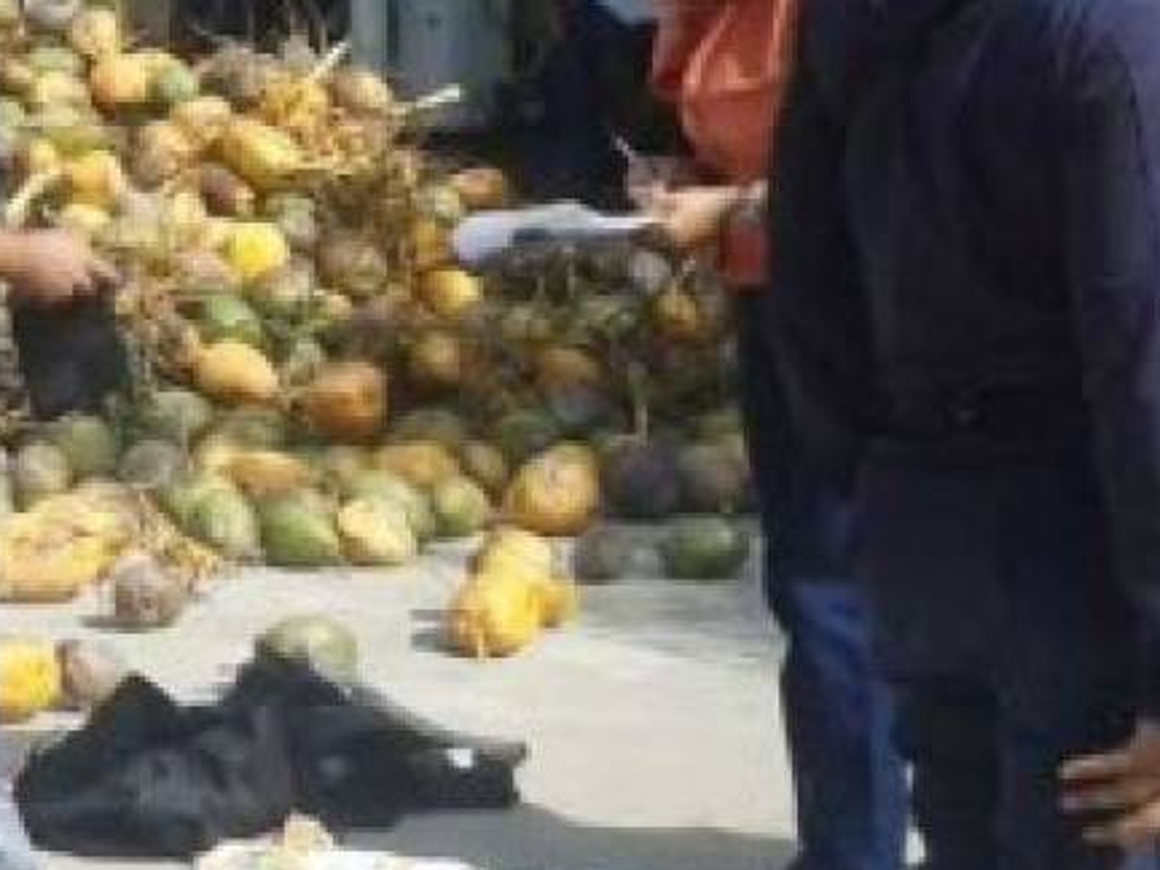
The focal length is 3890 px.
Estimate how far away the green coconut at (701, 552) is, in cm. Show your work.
Edge pixels: (661, 548), (752, 549)
True size ≈ 22.6 cm
Size in pixels = √((752 − 661)² + (549 − 548)²) = 91 px
Distance from the camera = focal length × true size ÷ size in pixels = 3890 × 22.6 ÷ 91 = 966.1 cm
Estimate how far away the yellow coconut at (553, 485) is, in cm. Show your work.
Edge pixels: (506, 491), (602, 491)
True size ≈ 25.2 cm
Size in pixels = 602 − 506 = 96 px
Distance from the camera = focal length × true size ÷ size in pixels = 3890 × 25.2 ÷ 96 = 1021.1 cm
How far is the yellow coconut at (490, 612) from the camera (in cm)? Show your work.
Edge pixels: (442, 621), (550, 621)
True size ≈ 24.7 cm
Size in pixels = 550 − 442 = 108 px
Distance from the camera = focal length × true size ÷ size in pixels = 3890 × 24.7 ÷ 108 = 889.7 cm
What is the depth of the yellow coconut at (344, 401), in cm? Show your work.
Edge pixels: (297, 403), (390, 403)
True size ≈ 25.8 cm
Size in pixels = 390 − 297 = 93 px
Distance from the camera = focal length × true size ÷ size in pixels = 3890 × 25.8 ÷ 93 = 1079.2 cm
